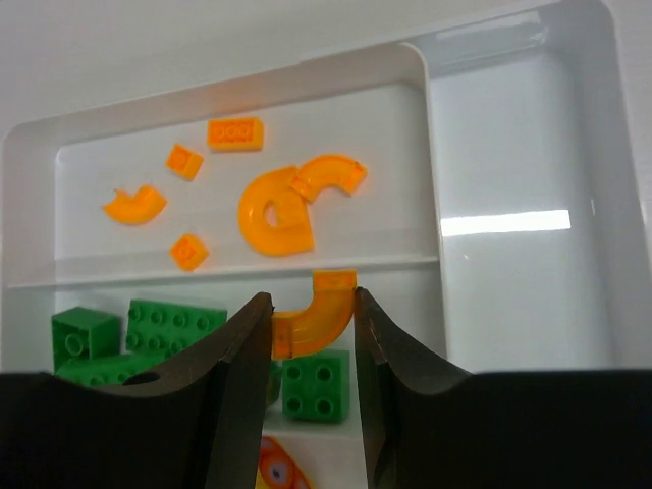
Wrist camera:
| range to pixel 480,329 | 20 cm |
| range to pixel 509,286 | 20 cm |
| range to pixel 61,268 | 27 cm |
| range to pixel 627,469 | 3 cm |
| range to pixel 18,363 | 25 cm |
